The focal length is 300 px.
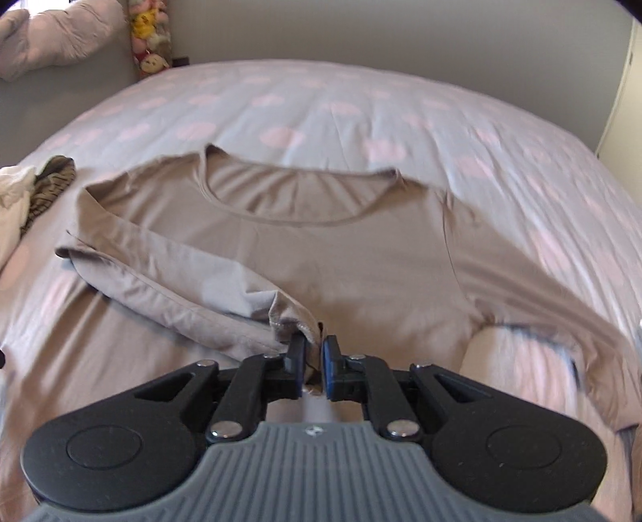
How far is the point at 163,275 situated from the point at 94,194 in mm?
188

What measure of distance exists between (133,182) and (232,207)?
0.492 feet

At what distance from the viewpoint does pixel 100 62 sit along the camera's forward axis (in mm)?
1107

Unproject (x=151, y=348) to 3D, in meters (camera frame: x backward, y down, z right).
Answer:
(-0.199, 0.060, -0.124)

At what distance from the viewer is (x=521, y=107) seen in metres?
1.347

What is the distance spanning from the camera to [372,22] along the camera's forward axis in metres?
1.237

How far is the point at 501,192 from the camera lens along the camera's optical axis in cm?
36.7

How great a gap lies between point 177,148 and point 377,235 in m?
0.326

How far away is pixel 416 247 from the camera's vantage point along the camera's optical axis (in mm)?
279

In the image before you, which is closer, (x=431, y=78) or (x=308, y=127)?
(x=308, y=127)

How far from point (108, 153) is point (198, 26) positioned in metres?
1.714

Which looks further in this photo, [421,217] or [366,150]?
[366,150]

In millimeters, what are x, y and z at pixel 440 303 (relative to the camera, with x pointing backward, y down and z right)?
(-238, 28, 105)

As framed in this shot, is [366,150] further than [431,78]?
No

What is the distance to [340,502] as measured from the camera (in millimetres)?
38

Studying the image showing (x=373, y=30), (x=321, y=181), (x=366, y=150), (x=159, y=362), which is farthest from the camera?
(x=373, y=30)

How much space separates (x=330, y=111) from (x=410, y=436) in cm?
56.3

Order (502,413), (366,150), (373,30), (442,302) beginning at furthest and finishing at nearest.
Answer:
(373,30)
(366,150)
(442,302)
(502,413)

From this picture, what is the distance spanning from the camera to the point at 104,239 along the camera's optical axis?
0.252m

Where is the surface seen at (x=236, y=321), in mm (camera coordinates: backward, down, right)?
(-178, 31, -48)

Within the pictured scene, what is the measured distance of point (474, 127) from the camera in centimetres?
54.3

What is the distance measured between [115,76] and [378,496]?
2.187 m

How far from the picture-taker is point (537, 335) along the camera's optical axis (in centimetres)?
21.9
